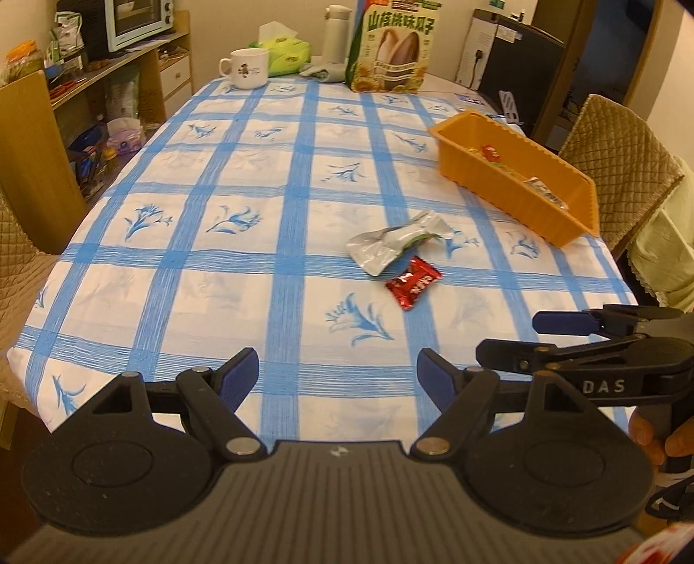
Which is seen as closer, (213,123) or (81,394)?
(81,394)

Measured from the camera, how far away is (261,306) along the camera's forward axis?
27.5cm

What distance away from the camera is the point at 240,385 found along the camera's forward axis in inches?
4.39

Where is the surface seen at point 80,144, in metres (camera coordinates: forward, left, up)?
(0.816, 0.928, 0.468)

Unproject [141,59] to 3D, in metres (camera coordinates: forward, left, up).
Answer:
(0.857, 0.753, 0.820)

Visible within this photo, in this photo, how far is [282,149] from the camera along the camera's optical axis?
0.443 meters

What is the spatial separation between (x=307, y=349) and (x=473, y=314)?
0.164 m

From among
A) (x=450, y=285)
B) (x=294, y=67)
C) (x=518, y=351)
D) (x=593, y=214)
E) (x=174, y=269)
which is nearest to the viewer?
(x=518, y=351)

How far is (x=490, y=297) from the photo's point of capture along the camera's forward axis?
315 mm

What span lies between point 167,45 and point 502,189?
4.773ft

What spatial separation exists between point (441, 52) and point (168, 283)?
4.707ft

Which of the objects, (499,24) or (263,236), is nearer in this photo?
(263,236)

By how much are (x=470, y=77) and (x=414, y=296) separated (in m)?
1.174

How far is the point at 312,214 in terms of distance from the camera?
0.357 meters

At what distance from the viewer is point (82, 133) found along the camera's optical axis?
86.5 cm

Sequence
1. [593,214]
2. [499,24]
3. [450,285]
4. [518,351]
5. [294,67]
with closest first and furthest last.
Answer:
[518,351], [450,285], [593,214], [294,67], [499,24]

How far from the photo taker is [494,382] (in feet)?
0.278

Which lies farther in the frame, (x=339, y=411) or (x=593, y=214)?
(x=593, y=214)

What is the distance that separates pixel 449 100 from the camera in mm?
719

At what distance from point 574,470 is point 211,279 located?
297 millimetres

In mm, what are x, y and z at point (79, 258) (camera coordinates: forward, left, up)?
(278, 293, 19)

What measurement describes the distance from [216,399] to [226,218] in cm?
29.5

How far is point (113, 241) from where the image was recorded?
0.299m
